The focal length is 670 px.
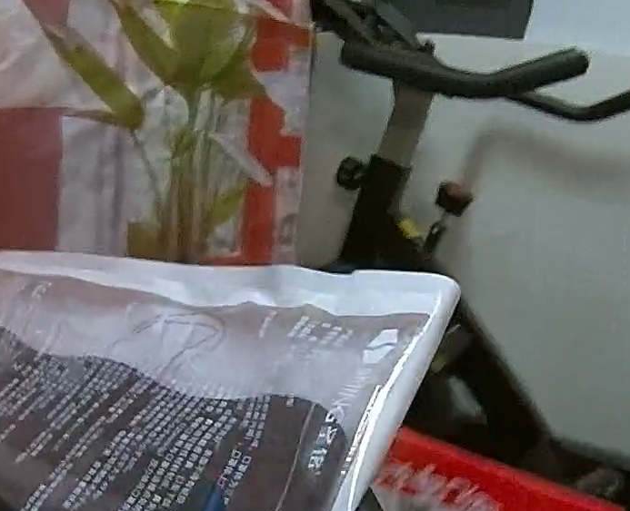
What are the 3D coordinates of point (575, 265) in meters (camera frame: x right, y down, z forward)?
(0.457, 0.009, 1.135)

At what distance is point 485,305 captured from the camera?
124.5 centimetres

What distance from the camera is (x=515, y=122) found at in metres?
1.182

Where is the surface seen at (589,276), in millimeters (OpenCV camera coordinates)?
(480, 27, 1120)

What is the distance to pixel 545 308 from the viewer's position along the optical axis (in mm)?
1174

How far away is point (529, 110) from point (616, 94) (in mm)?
166

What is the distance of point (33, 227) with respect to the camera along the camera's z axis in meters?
0.651

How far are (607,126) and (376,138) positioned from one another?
43.8cm

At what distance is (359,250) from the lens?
1.063m

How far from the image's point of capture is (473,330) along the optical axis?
3.195 ft

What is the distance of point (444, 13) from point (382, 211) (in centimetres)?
61.3

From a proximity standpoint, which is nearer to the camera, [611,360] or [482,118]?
[611,360]

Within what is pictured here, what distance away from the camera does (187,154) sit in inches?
31.49

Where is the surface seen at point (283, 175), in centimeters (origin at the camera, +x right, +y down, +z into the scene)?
(-4.4, -11.2, 94.4)

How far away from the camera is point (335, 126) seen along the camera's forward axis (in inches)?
52.93

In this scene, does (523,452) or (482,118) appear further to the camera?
(482,118)

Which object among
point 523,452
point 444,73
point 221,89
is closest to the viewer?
point 444,73

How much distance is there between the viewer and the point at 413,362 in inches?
6.04

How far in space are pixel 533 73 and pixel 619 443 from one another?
0.748 meters

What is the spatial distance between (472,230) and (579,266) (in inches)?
8.55

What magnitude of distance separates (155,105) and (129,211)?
124 millimetres

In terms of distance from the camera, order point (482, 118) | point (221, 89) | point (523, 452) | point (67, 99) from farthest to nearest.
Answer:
point (482, 118), point (523, 452), point (221, 89), point (67, 99)

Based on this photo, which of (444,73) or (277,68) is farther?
(277,68)
